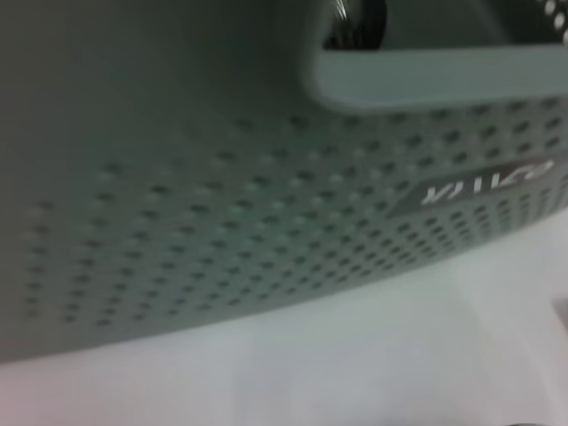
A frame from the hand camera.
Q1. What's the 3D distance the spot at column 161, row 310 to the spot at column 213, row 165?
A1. I'd say 8.9 cm.

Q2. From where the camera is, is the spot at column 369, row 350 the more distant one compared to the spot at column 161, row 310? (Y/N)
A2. Y

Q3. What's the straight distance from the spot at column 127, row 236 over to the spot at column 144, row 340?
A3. About 11.0 cm, straight-line.

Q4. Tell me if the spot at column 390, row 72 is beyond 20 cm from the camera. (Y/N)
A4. N

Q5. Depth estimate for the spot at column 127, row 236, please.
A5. The spot at column 127, row 236 sits about 12.6 cm away.

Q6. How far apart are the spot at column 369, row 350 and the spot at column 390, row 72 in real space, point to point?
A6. It's about 17.7 cm.

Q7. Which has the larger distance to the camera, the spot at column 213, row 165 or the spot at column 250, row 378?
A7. It would be the spot at column 250, row 378.

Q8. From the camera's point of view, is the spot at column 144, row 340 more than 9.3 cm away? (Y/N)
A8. Y

